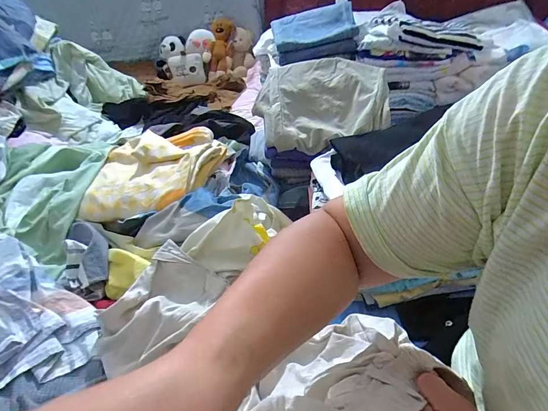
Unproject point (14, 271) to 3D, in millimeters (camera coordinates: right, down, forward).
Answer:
(-462, 117, 583)

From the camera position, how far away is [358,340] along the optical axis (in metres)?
0.356

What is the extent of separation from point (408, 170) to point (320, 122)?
449mm

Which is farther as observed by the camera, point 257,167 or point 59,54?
point 59,54

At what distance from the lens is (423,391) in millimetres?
272

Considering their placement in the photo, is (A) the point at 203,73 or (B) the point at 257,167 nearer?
(B) the point at 257,167

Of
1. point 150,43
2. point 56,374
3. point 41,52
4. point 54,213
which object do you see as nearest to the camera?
point 56,374

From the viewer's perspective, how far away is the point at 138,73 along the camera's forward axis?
1.955 meters

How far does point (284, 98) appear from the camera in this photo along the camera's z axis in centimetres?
69.7

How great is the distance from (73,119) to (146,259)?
94.5cm

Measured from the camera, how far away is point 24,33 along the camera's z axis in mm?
1213

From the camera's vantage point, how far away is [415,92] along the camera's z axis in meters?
1.055

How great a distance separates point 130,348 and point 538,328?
0.458 meters

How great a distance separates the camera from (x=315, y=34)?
1033 millimetres

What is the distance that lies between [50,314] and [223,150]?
0.464 metres

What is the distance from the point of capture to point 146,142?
2.405 feet

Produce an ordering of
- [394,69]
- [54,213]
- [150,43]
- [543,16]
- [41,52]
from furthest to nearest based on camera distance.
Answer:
1. [150,43]
2. [543,16]
3. [41,52]
4. [394,69]
5. [54,213]

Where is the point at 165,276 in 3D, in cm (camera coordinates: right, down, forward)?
(-17.4, 11.3, 52.5)

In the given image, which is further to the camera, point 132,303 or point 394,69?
point 394,69

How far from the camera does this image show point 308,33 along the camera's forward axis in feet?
3.420

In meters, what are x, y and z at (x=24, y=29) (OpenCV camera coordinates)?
(-0.928, -0.655, 1.221)

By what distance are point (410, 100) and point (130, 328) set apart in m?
1.027

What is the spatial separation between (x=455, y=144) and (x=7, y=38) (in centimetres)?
149.4
